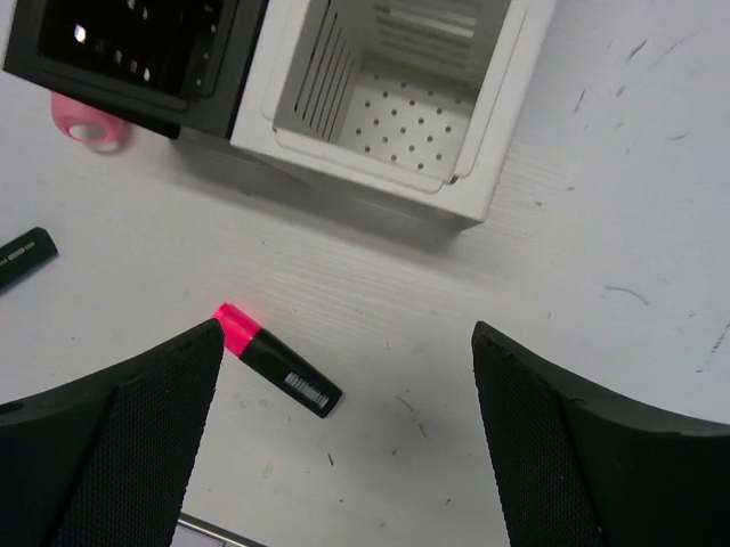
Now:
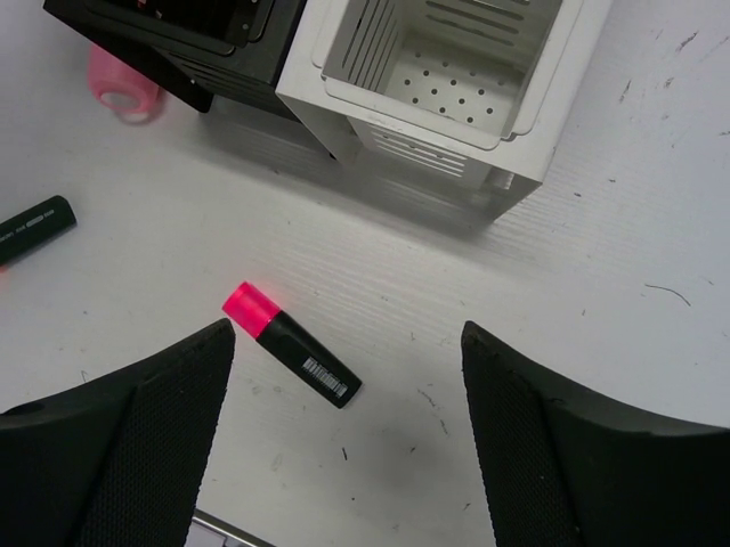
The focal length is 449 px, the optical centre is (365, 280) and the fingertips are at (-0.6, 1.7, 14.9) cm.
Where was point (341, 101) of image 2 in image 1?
[292, 151]
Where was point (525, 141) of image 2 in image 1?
[465, 183]
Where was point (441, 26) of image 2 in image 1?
[397, 51]
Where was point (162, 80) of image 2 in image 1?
[126, 116]
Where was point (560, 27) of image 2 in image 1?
[496, 65]
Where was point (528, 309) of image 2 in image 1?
[497, 315]
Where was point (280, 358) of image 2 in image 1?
[263, 374]
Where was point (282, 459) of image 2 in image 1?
[272, 467]
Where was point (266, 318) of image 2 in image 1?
[248, 336]
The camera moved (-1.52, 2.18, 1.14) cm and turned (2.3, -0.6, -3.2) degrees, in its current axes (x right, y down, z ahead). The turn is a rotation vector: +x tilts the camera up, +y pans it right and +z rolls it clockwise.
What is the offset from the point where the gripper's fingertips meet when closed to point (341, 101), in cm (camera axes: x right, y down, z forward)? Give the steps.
In image 1: (292, 151)
Lens distortion: small
Without the rotation = (292, 151) rotated by (-2.3, 0.6, 3.2) degrees = (304, 167)
Shift in y = 167 - 101 = 66 px
Pixels from centre = 167 - 280 = -113 px
Depth = (focal length * move down - pixels from centre * move ahead) / shift = (449 * 2.18 - (-113) * 1.14) / 66 = (978.82 - (-128.82)) / 66 = 1107.64 / 66 = 16.8 cm
Right of the camera = (x - centre x) * depth / focal length = (341 - 365) * 16.8 / 449 = -0.9 cm
Down from the camera = (y - centre y) * depth / focal length = (101 - 280) * 16.8 / 449 = -6.7 cm
Offset = (right, down, depth) - fingertips = (-0.9, -6.7, 16.8) - (-0.6, 1.7, 14.9) = (-0.3, -8.4, 1.9) cm
If I closed now, would that point be between the fingertips? no
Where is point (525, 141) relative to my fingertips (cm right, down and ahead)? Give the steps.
In image 1: (465, 183)
Lens distortion: small
Without the rotation = (465, 183) rotated by (-2.3, 0.6, 3.2) degrees = (474, 207)
Shift in y = 207 - 141 = 66 px
Pixels from centre = 207 - 280 = -73 px
Depth = (focal length * move down - pixels from centre * move ahead) / shift = (449 * 2.18 - (-73) * 1.14) / 66 = (978.82 - (-83.22)) / 66 = 1062.04 / 66 = 16.1 cm
Right of the camera = (x - centre x) * depth / focal length = (525 - 365) * 16.1 / 449 = 5.7 cm
Down from the camera = (y - centre y) * depth / focal length = (141 - 280) * 16.1 / 449 = -5.0 cm
Offset = (right, down, depth) - fingertips = (5.7, -5.0, 16.1) - (-0.6, 1.7, 14.9) = (6.3, -6.7, 1.2) cm
If I closed now, would that point be between the fingertips? no
